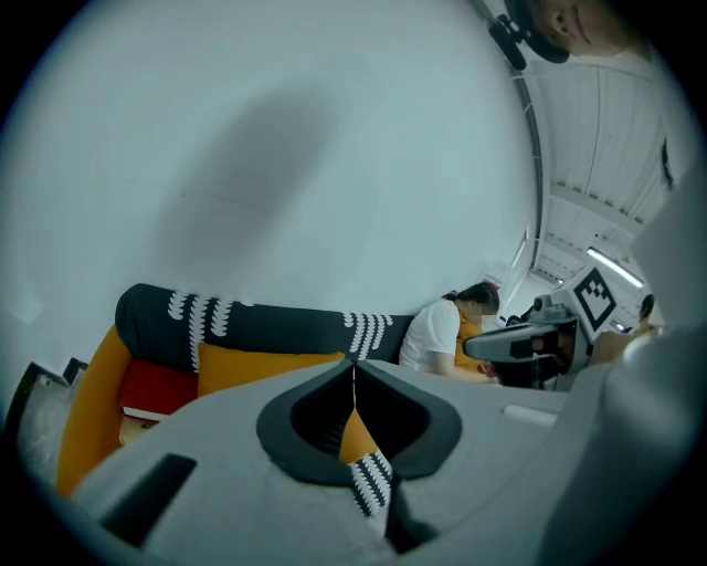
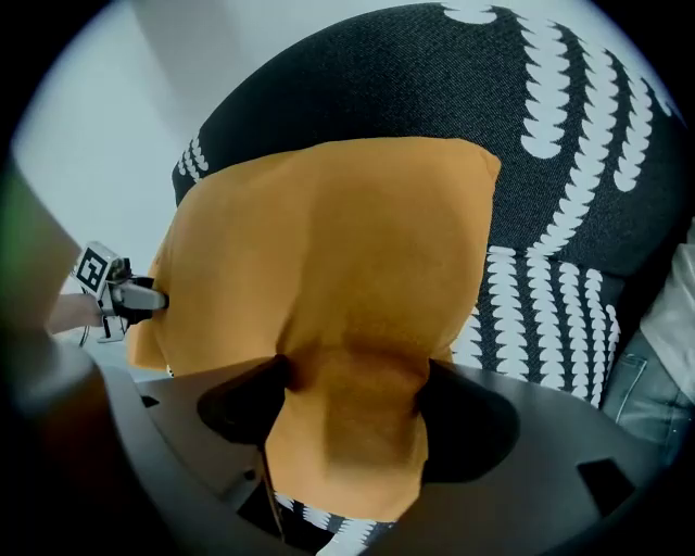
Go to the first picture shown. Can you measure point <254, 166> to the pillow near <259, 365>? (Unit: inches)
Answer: 21 inches.
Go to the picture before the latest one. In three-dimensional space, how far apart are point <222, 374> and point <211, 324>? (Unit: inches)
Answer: 6 inches.
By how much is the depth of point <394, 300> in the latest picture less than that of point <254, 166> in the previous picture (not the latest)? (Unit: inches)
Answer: 10 inches.
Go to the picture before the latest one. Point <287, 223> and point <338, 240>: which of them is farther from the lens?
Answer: Point <338, 240>.
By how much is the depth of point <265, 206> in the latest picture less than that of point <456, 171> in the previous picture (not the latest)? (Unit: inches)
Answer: 22 inches.
